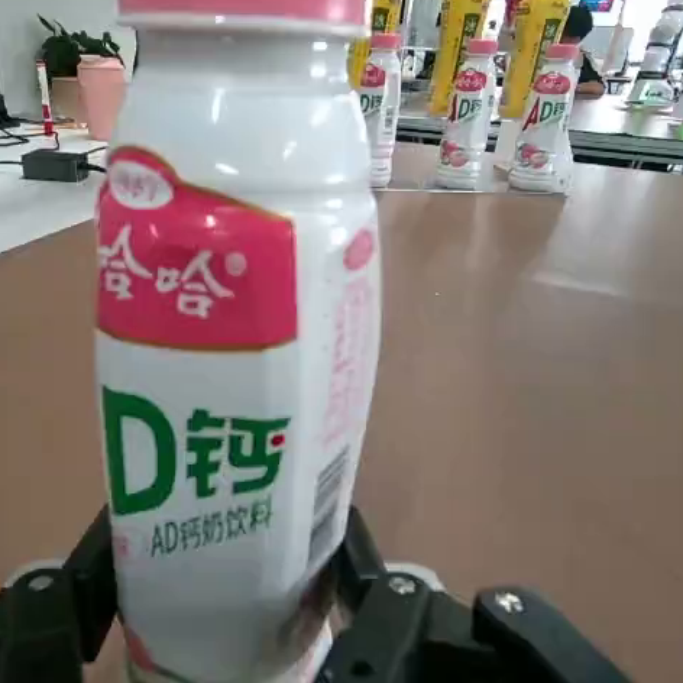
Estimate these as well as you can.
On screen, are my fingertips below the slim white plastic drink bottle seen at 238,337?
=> yes
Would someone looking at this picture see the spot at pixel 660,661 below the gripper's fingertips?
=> yes
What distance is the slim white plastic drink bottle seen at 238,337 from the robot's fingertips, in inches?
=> 3.5 inches
